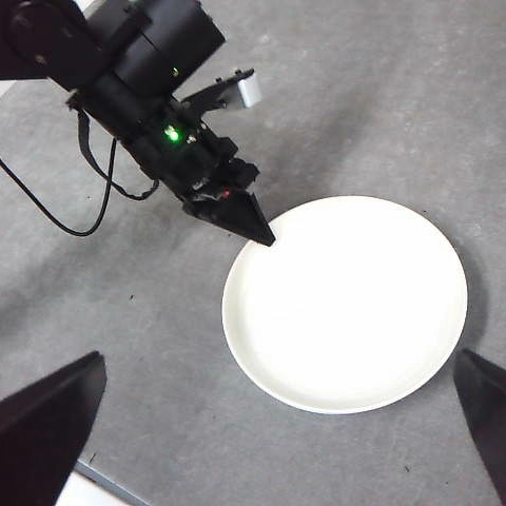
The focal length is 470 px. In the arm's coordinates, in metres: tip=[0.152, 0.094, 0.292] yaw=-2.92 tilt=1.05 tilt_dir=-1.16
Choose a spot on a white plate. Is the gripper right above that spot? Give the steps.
White plate: at (345, 302)
Where the gripper would land: below the picture
Offset right in the picture: about -0.021 m
Offset up in the picture: about 0.174 m
Picture right, in the arm's axes = (cos(yaw), sin(yaw)) = (cos(-2.92), sin(-2.92)) = (-0.976, -0.220)
Picture up, in the arm's axes = (-sin(yaw), cos(yaw)) = (0.220, -0.976)
Move = offset right * picture right + offset up * picture up = -0.021 * (-0.976, -0.220) + 0.174 * (0.220, -0.976) = (0.059, -0.165) m
Target = tip + move = (0.152, 0.094) + (0.059, -0.165) = (0.211, -0.071) m
Length of the move = sqrt(0.059^2 + (-0.165)^2) = 0.175 m
Lined up (within 0.02 m)? 0.175 >= 0.02, so no
